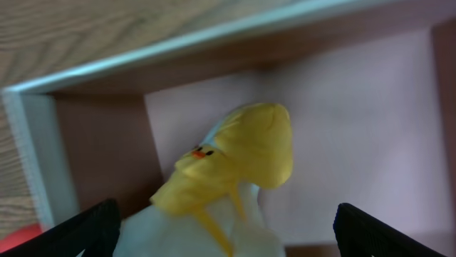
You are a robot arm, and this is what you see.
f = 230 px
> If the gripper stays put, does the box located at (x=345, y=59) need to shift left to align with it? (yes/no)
Yes
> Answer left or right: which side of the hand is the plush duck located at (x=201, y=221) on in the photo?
Left
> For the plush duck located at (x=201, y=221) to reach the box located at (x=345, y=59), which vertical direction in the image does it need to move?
Up
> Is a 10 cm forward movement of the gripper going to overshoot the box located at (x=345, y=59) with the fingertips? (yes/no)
Yes
